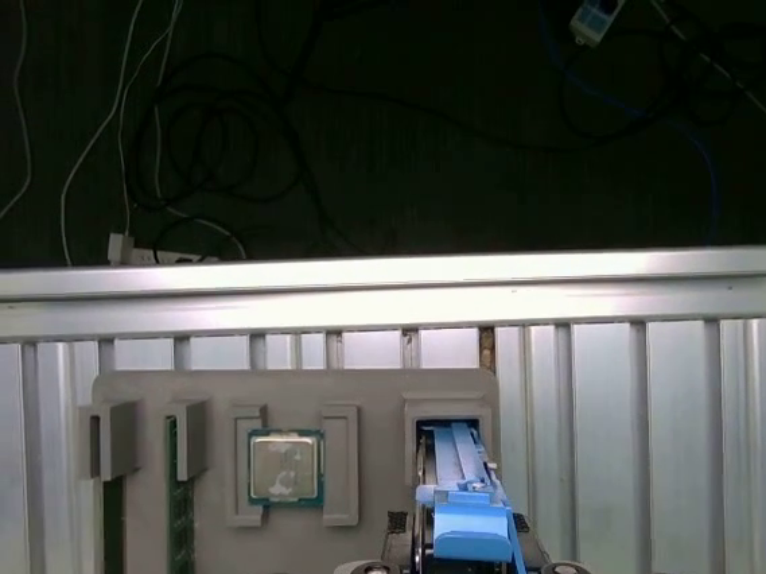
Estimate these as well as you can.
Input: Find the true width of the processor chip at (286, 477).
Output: about 3.4 centimeters
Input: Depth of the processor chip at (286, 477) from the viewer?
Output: about 25.8 centimeters
